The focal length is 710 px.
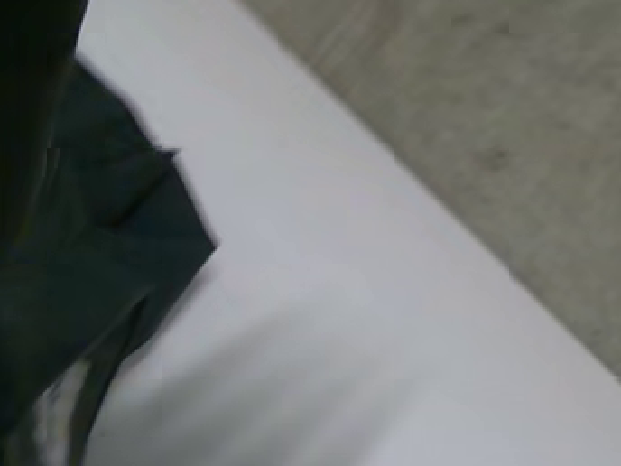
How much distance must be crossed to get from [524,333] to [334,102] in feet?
1.001

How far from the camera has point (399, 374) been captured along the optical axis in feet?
1.488

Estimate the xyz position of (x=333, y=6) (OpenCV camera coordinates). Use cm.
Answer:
(2.4, -23.1, 72.7)

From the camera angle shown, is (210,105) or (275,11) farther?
(275,11)

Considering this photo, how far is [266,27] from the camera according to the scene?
770mm

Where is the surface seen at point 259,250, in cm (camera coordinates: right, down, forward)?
(-3.2, 1.1, 46.1)

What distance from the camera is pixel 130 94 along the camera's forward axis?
501mm

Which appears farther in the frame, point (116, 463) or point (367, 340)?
point (367, 340)

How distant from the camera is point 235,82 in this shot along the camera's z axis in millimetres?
620

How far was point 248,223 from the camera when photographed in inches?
18.75

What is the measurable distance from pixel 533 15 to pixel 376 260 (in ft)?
0.927

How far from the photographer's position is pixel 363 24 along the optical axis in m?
0.715

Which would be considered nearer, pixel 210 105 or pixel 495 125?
pixel 210 105

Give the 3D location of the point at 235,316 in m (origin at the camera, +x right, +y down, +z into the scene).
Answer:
(-0.041, 0.047, 0.404)

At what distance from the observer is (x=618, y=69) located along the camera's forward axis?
23.82 inches

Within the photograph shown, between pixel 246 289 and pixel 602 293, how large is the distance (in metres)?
0.392

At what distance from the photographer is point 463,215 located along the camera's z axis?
2.323 ft

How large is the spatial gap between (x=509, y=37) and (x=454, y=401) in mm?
356

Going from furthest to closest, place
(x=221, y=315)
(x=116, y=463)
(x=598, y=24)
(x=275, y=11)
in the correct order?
1. (x=275, y=11)
2. (x=598, y=24)
3. (x=221, y=315)
4. (x=116, y=463)

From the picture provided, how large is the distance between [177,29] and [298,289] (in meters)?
0.291

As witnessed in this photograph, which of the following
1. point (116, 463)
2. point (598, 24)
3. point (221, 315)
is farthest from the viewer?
point (598, 24)

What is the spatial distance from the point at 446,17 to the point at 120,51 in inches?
12.17

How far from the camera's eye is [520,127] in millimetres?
659
